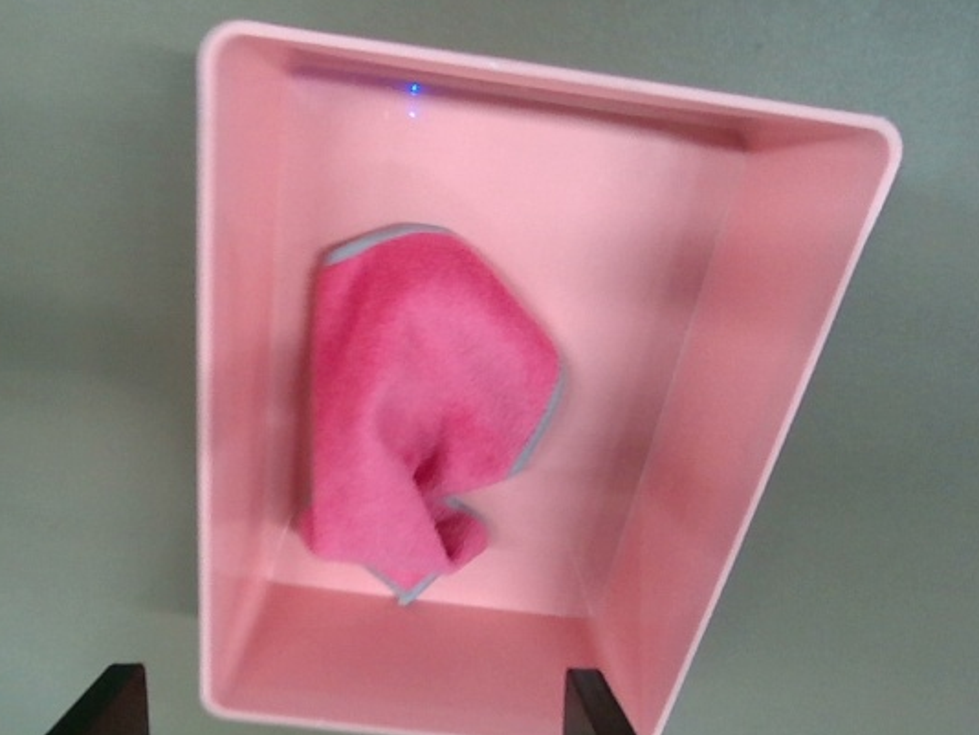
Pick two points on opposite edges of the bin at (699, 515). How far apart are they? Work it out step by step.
Physical size ≈ 24.8 cm
Edge pixels: (197, 364), (777, 452)
Size in pixels = √((777 − 197)² + (452 − 364)²) = 587 px
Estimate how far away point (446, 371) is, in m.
0.363
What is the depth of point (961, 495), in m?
0.420
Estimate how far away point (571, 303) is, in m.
0.376
